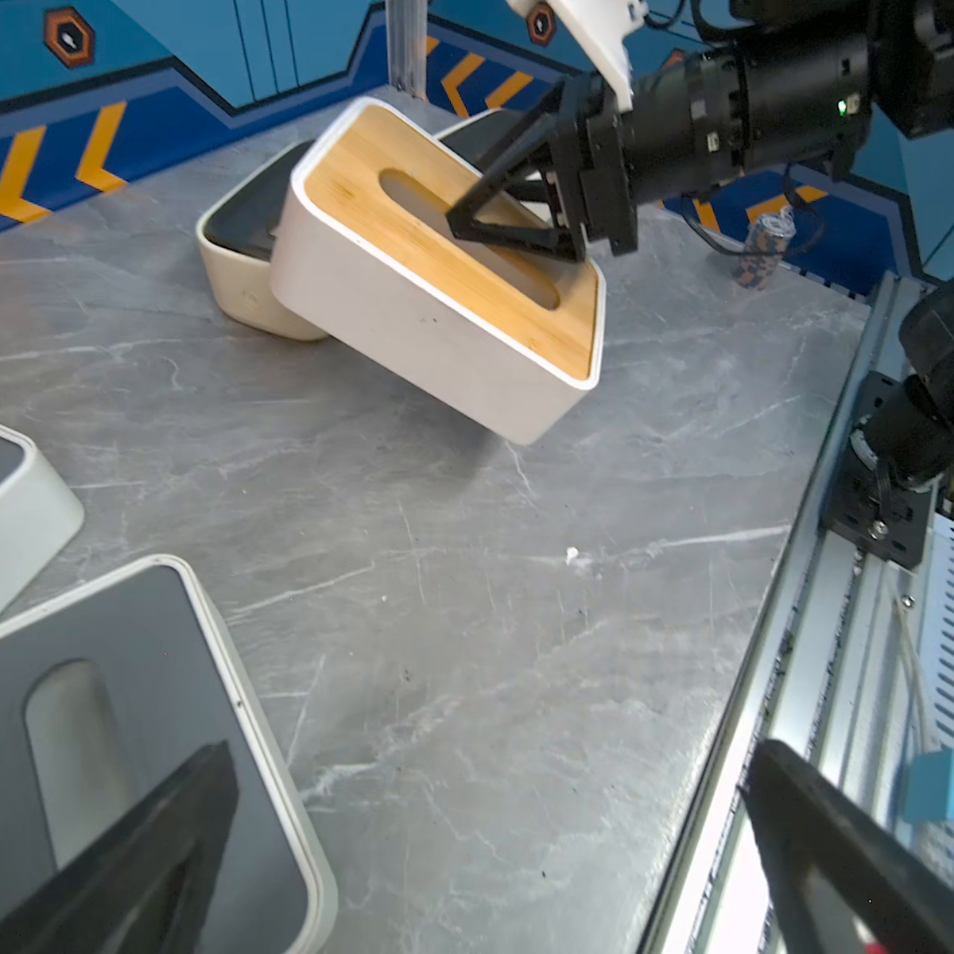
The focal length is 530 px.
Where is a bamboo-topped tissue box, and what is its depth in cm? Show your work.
Position in the image: (478, 319)
Edge pixels: (292, 172), (588, 389)
Size in pixels = √((588 − 292)² + (389 − 172)²) = 367 px
Physical size ≈ 17.0 cm
Distance from the camera = focal length × physical size / size in pixels = 530 × 17.0 / 367 = 24.6 cm
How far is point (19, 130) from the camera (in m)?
0.497
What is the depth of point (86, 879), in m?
0.065
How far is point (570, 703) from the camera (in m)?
0.306
